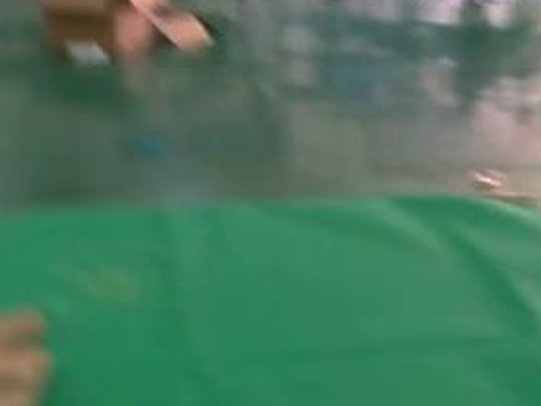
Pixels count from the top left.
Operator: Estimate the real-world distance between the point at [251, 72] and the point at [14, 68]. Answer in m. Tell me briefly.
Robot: Measured in 3D, the distance from the point at [251, 72] to the point at [14, 68] is 1.255 m.
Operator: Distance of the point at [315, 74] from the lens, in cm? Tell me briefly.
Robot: The point at [315, 74] is at a depth of 407.9 cm.
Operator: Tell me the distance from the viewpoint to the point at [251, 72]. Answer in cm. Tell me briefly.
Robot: From where the picture was taken, the point at [251, 72] is about 407.2 cm away.
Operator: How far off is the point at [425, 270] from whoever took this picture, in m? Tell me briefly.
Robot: The distance between the lens and the point at [425, 270] is 0.671 m.
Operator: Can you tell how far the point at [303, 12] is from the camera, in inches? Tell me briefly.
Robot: From the viewpoint of this photo, the point at [303, 12] is 213.6 in away.
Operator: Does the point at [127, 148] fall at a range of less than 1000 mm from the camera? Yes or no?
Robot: no
